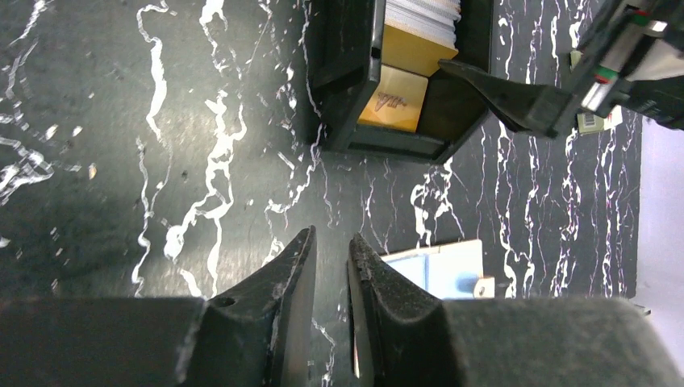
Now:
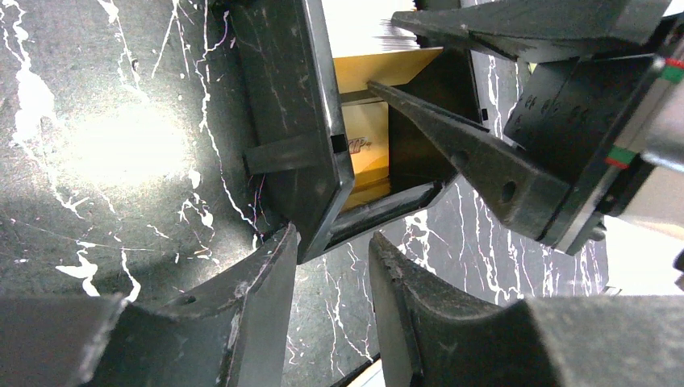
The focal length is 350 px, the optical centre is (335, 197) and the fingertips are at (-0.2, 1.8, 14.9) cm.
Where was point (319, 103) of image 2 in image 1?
[370, 21]
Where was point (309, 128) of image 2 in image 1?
[358, 42]
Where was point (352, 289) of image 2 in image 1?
[382, 192]
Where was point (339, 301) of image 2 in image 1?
[371, 196]
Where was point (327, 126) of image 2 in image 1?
[371, 40]
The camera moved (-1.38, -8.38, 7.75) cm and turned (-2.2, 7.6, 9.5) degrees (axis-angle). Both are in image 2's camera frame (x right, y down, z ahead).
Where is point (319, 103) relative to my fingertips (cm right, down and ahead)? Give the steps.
Match in image 1: (370, 21)
Lens distortion: small
Corrected for the turn = (370, 21) rotated by (2.2, -7.6, -9.5) degrees = (293, 4)
Parallax in y = 4 − 103 = -99 px
Pixels from centre = 4 − 197 = -193 px
Depth = (focal length × move down − pixels from centre × move ahead) ÷ parallax = (350 × (-8.38) − (-193) × 7.75) ÷ (-99) = (-2933 − (-1495.75)) ÷ (-99) = -1437.25 ÷ (-99) = 14.5 cm
Right of the camera = (x − centre x) × depth ÷ focal length = (319 − 335) × 14.5 ÷ 350 = -0.7 cm
Down from the camera = (y − centre y) × depth ÷ focal length = (103 − 197) × 14.5 ÷ 350 = -3.9 cm
Offset = (right, down, depth) − fingertips = (-0.7, -3.9, 14.5) − (-0.2, 1.8, 14.9) = (-0.5, -5.7, -0.4) cm
Between the fingers? no
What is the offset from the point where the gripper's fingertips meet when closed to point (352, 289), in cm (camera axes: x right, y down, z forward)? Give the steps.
Match in image 1: (382, 192)
Lens distortion: small
Corrected for the turn = (382, 192) rotated by (2.2, -7.6, -9.5) degrees = (333, 175)
Parallax in y = 175 − 289 = -114 px
Pixels from centre = 175 − 197 = -22 px
Depth = (focal length × move down − pixels from centre × move ahead) ÷ parallax = (350 × (-8.38) − (-22) × 7.75) ÷ (-114) = (-2933 − (-170.5)) ÷ (-114) = -2762.5 ÷ (-114) = 24.2 cm
Right of the camera = (x − centre x) × depth ÷ focal length = (352 − 335) × 24.2 ÷ 350 = 1.2 cm
Down from the camera = (y − centre y) × depth ÷ focal length = (289 − 197) × 24.2 ÷ 350 = 6.4 cm
Offset = (right, down, depth) − fingertips = (1.2, 6.4, 24.2) − (-0.2, 1.8, 14.9) = (1.4, 4.6, 9.3) cm
Between the fingers? no
